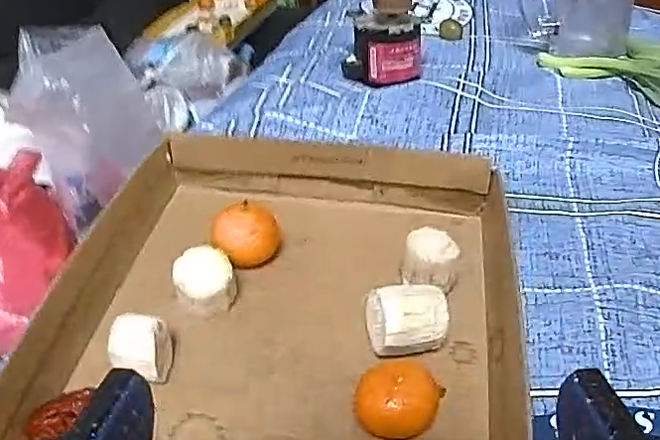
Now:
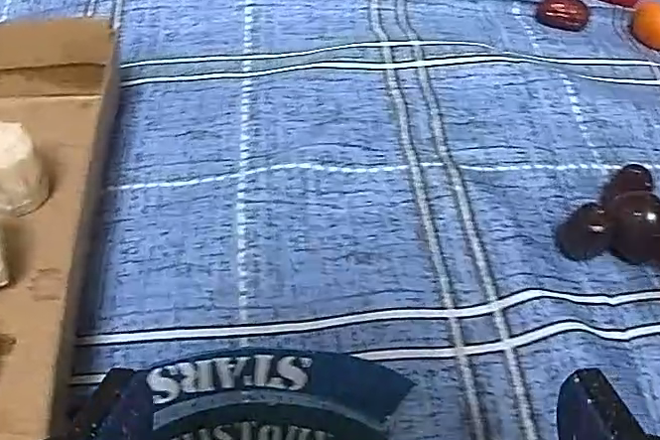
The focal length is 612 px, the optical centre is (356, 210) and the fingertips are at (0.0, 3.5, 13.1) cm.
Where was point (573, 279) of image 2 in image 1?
out of view
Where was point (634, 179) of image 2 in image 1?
out of view
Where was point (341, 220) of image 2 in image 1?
out of view
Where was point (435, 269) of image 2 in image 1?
out of view
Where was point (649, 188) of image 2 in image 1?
out of view
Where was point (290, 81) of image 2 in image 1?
[611, 223]
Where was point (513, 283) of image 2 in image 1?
out of view
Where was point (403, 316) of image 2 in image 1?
out of view
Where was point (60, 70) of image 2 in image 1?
[443, 191]
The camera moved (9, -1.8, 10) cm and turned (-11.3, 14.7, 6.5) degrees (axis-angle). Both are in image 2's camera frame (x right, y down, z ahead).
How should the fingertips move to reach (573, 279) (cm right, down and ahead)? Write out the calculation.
Match in image 1: out of view, so can't triangulate
Estimated depth ≈ 21.4 cm
Right of the camera ≈ 8.0 cm
Down from the camera ≈ 2.5 cm
From the fingertips = (right, down, depth) − fingertips = (8.0, 2.5, 21.4) − (0.0, 3.5, 13.1) = (8.0, -1.0, 8.3) cm
Between the fingers? no
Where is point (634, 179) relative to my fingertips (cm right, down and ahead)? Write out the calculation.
Match in image 1: out of view, so can't triangulate
Estimated depth ≈ 23.3 cm
Right of the camera ≈ 11.4 cm
Down from the camera ≈ -1.3 cm
From the fingertips = (right, down, depth) − fingertips = (11.4, -1.3, 23.3) − (0.0, 3.5, 13.1) = (11.4, -4.8, 10.2) cm
Between the fingers? no
